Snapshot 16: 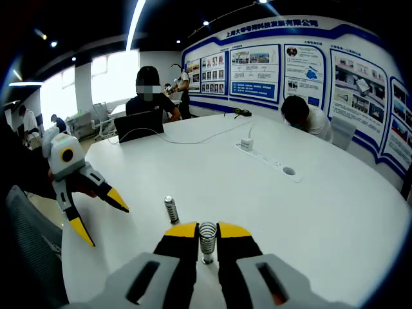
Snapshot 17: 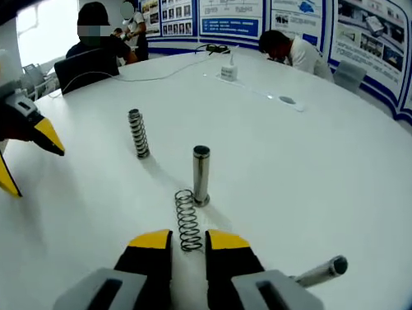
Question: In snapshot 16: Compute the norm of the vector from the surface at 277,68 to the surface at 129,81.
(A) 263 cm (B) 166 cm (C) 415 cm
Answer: (C) 415 cm

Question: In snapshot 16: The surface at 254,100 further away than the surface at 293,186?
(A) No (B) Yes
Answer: (B) Yes

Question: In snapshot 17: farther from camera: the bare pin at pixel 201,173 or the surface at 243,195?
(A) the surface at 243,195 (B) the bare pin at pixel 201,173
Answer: (A) the surface at 243,195

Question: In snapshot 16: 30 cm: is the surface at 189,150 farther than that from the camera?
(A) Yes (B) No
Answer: (A) Yes

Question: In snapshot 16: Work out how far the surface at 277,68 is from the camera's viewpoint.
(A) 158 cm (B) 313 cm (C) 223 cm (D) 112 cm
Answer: (A) 158 cm

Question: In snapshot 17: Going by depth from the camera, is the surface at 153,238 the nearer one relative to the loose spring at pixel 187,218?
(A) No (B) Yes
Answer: (B) Yes

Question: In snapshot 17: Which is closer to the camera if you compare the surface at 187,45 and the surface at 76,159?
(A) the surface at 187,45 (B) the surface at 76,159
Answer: (B) the surface at 76,159

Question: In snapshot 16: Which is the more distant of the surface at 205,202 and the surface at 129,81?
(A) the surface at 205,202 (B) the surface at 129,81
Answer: (B) the surface at 129,81

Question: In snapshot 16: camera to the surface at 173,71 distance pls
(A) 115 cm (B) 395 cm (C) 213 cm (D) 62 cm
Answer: (B) 395 cm

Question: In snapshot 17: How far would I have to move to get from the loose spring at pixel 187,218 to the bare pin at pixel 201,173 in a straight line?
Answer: 4 cm.

